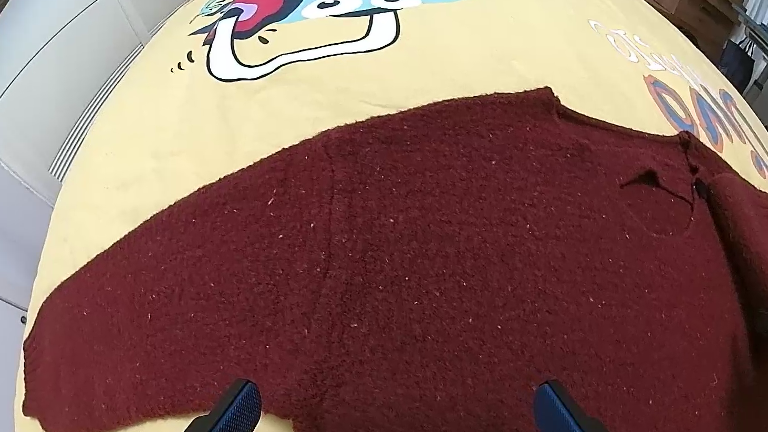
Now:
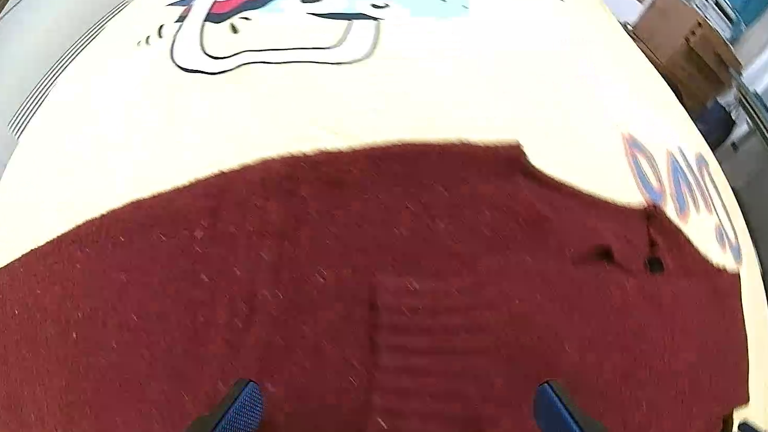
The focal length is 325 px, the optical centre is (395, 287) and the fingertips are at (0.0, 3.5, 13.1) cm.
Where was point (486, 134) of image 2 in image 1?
[519, 88]
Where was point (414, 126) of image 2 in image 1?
[452, 88]
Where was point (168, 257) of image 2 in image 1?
[241, 227]
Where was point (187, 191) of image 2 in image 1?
[254, 169]
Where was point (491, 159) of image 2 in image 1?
[527, 104]
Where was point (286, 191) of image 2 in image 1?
[348, 153]
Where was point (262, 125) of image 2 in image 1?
[314, 109]
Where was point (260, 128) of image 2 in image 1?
[313, 112]
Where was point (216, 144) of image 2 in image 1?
[274, 131]
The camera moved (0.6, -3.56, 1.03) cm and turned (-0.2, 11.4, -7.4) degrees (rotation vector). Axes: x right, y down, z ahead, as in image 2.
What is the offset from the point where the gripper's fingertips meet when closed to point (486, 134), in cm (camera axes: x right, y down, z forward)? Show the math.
In image 1: (519, 88)
Lens distortion: too large to triangulate
Estimated depth ~ 22.8 cm
Right of the camera ~ 7.1 cm
Down from the camera ~ -12.0 cm
From the fingertips = (right, down, depth) - fingertips = (7.1, -12.0, 22.8) - (0.0, 3.5, 13.1) = (7.1, -15.5, 9.7) cm
Between the fingers? no
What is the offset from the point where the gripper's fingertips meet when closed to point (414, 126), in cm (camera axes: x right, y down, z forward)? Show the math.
In image 1: (452, 88)
Lens distortion: too large to triangulate
Estimated depth ~ 21.9 cm
Right of the camera ~ 1.4 cm
Down from the camera ~ -11.9 cm
From the fingertips = (right, down, depth) - fingertips = (1.4, -11.9, 21.9) - (0.0, 3.5, 13.1) = (1.4, -15.4, 8.8) cm
Between the fingers? no
